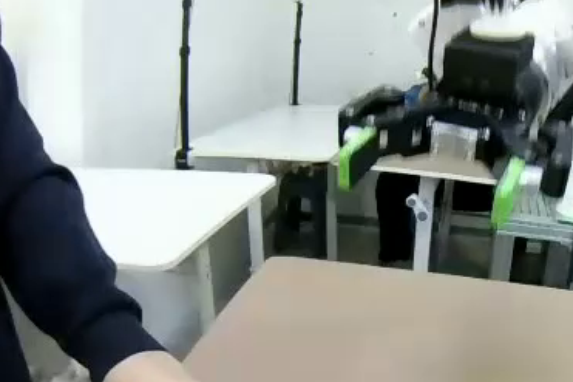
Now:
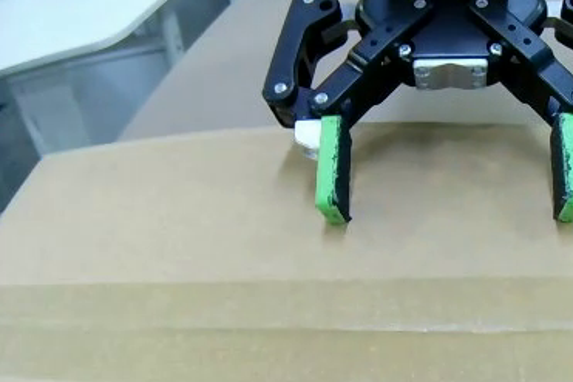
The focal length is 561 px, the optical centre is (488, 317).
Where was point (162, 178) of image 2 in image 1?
out of view
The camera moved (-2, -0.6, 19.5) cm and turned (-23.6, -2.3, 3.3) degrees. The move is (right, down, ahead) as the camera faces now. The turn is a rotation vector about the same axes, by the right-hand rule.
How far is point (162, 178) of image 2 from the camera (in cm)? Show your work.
In image 1: out of view, so can't triangulate
Depth by eye ≈ 23.3 cm
